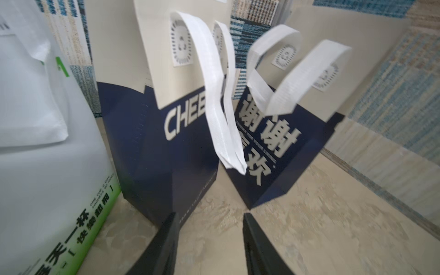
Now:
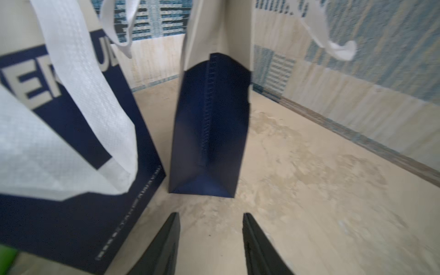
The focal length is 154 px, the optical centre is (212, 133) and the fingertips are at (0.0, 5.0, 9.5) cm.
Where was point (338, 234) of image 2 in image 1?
[360, 269]
